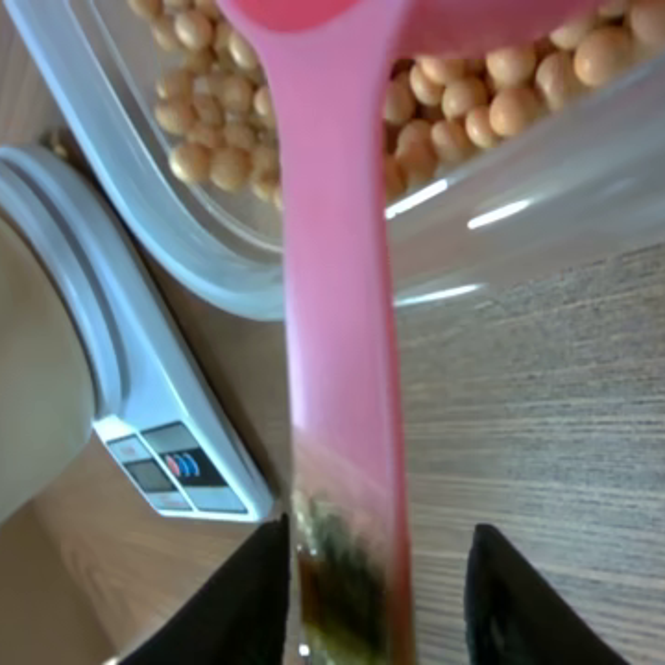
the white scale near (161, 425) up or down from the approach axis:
down
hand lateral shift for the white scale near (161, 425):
left: 10.9 cm
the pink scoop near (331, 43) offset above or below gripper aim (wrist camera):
up: 7.2 cm
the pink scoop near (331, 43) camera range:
5.8 cm
